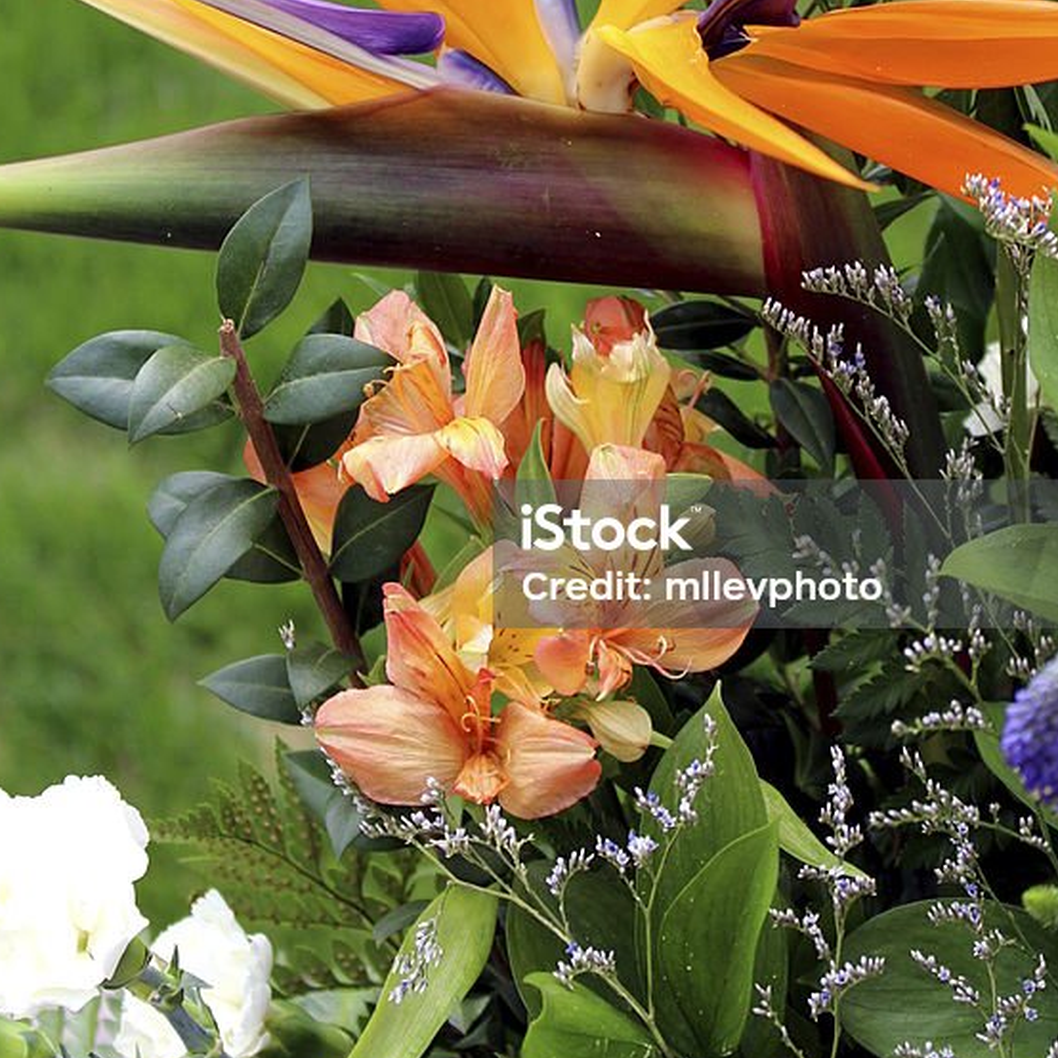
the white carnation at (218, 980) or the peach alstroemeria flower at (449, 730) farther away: The white carnation.
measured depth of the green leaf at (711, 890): 51.1 cm.
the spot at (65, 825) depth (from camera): 56.8 cm.
